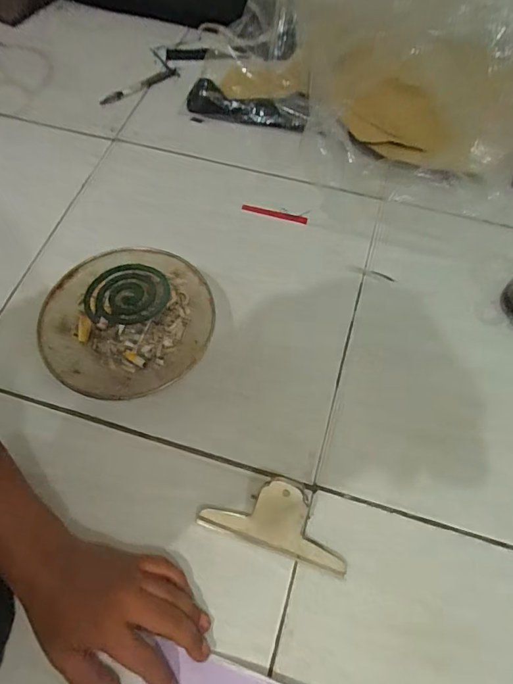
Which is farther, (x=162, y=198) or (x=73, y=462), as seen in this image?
(x=162, y=198)

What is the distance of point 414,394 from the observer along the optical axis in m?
0.489

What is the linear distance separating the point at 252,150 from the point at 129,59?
29.2cm

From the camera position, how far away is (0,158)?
2.067 feet

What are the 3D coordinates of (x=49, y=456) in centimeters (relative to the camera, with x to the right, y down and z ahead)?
(-20.9, 11.5, 46.2)

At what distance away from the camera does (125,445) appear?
0.468 meters

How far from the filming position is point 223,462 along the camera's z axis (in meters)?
0.463

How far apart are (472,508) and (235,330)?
11.88 inches

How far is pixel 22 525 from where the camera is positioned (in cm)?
36.4

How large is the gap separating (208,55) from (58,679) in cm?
83.3

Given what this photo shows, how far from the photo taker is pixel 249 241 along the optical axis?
59.8 centimetres

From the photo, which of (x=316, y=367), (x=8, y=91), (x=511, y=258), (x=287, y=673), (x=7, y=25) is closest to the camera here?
(x=287, y=673)

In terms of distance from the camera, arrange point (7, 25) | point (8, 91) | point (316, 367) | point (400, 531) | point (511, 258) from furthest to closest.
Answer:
point (7, 25) > point (8, 91) > point (511, 258) > point (316, 367) > point (400, 531)

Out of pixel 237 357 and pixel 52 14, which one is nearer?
pixel 237 357

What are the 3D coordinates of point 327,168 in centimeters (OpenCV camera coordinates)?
(9.9, -24.2, 63.6)

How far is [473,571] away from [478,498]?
0.066 meters

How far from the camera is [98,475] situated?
0.455m

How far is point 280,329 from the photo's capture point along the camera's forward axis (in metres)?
0.524

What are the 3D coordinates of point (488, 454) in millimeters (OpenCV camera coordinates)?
(238, 116, 469)

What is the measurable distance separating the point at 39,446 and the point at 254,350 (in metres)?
0.244

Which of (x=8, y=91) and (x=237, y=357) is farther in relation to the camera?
(x=8, y=91)

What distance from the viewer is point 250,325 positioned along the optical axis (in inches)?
20.78

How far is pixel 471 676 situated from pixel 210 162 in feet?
2.116
